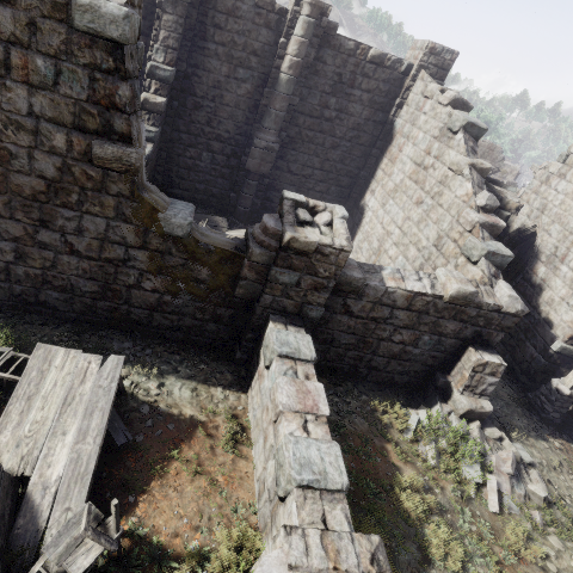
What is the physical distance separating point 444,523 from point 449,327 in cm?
390

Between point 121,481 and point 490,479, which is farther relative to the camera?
point 490,479

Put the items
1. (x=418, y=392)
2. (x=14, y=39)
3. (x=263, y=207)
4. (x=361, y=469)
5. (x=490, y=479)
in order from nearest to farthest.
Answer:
(x=14, y=39)
(x=361, y=469)
(x=490, y=479)
(x=418, y=392)
(x=263, y=207)

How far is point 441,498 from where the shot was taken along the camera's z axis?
769 cm

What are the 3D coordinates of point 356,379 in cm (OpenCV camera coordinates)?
(170, 228, 984)

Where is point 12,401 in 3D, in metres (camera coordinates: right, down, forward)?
(-4.00, 1.67, 5.33)

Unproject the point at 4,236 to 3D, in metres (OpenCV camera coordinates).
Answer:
(-5.18, -0.91, 6.54)

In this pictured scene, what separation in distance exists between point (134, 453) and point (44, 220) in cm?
430

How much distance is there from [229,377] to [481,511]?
5430mm

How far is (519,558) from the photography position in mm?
7252

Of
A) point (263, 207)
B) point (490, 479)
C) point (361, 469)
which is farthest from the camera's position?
point (263, 207)

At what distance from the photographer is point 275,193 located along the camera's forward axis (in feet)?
54.4

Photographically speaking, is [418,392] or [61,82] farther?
[418,392]

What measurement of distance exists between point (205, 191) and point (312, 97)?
18.8 feet

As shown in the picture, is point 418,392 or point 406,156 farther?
point 406,156

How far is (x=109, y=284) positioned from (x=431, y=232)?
8.92 m

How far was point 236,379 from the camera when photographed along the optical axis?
8.25m

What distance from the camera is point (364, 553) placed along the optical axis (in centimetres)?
461

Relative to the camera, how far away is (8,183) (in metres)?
6.02

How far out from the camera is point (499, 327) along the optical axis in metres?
9.30

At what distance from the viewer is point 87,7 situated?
480cm

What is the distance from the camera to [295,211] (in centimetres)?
760

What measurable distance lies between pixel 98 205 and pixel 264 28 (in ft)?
34.1
